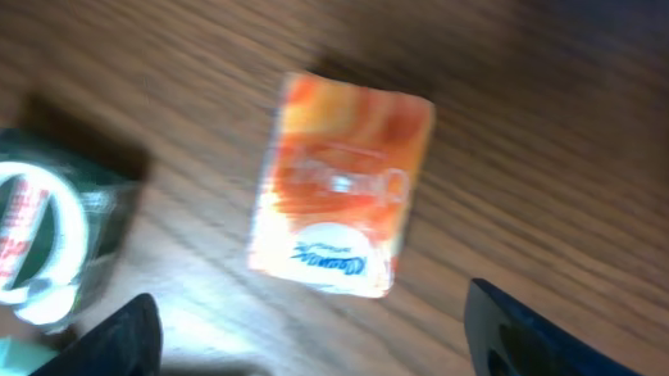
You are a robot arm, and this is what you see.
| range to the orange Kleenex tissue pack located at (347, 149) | 0.142 m. |
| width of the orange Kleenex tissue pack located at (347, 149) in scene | 0.053 m. |
